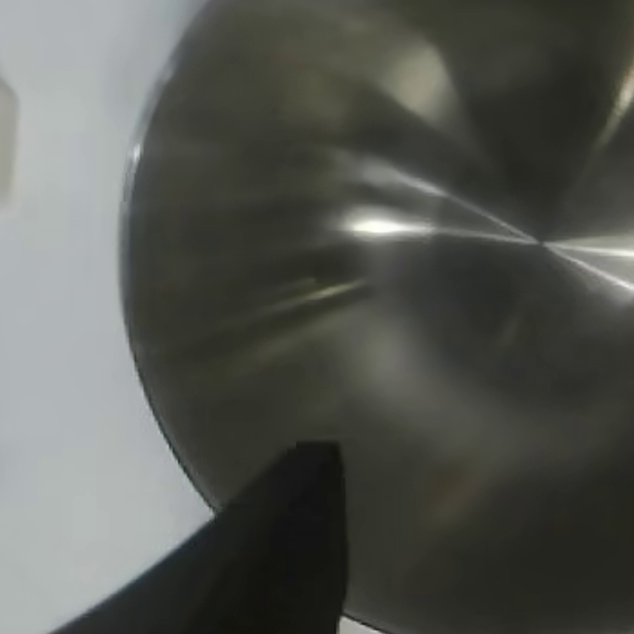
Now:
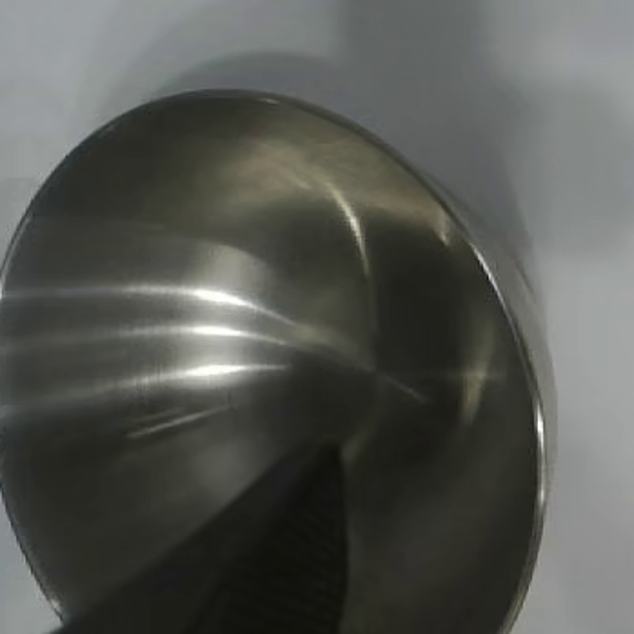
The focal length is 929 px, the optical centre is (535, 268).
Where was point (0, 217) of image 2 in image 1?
out of view
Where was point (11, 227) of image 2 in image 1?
out of view
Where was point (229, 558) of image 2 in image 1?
on the gripper
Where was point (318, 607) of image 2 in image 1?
on the gripper
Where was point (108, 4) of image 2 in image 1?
out of view
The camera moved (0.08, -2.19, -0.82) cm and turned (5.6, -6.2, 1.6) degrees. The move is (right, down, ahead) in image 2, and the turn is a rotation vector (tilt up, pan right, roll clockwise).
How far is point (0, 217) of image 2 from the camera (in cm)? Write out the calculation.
In image 1: out of view, so can't triangulate
Estimated depth ≈ 41.9 cm
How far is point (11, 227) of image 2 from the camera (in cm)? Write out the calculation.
In image 1: out of view, so can't triangulate
Estimated depth ≈ 41.7 cm
